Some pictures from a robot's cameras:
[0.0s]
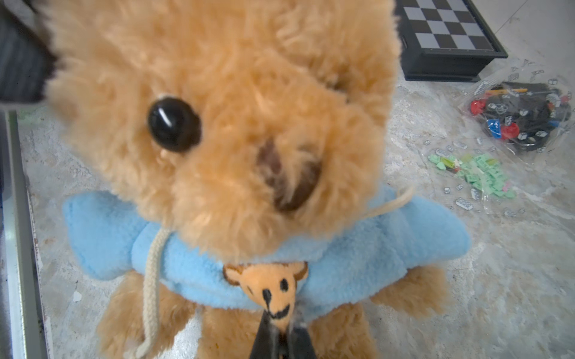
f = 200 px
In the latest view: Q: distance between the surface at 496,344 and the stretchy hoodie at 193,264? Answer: About 28.0 cm
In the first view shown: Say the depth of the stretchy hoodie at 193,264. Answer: About 9.2 cm
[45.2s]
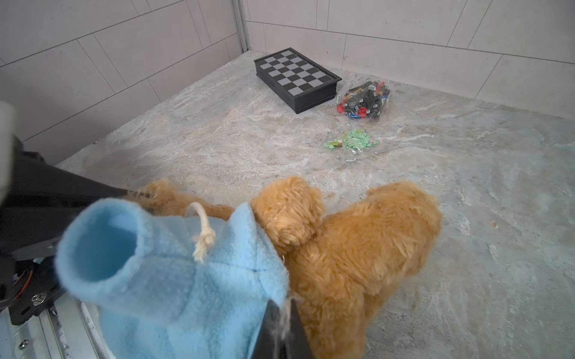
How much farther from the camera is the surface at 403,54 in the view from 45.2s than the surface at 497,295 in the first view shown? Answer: 29.3 cm
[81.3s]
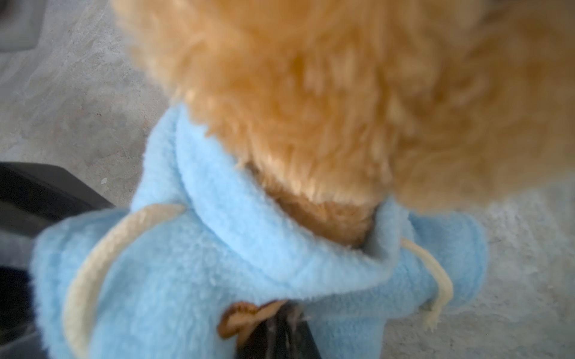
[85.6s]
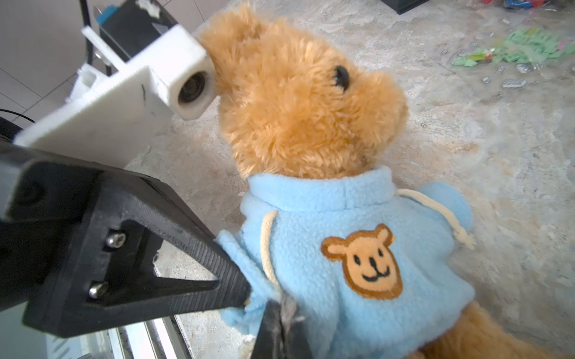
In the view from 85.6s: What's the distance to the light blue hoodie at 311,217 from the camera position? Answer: About 9.8 cm
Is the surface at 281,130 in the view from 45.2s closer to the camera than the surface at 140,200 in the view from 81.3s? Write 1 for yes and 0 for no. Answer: 0
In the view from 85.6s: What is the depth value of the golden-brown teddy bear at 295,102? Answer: About 10.1 cm
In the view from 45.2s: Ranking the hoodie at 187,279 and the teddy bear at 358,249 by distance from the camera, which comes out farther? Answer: The teddy bear
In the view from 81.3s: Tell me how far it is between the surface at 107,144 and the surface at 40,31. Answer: About 28.4 cm
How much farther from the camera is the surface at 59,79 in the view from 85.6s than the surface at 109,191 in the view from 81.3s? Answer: 21.6 cm
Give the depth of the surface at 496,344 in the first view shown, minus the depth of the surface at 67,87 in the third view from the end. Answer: -30.3 cm
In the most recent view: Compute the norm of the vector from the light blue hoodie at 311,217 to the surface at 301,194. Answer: About 1.2 cm
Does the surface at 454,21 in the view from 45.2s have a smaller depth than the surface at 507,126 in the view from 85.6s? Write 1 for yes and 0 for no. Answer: 0
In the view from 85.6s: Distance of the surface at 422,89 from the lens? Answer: About 24.0 cm
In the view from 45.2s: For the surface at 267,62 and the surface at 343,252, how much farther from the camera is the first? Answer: About 45.3 cm
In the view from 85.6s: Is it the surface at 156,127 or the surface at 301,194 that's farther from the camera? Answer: The surface at 156,127
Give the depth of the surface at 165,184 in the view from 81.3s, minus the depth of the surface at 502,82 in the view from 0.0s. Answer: -22.4 cm
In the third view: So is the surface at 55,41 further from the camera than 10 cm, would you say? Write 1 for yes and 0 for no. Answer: 1
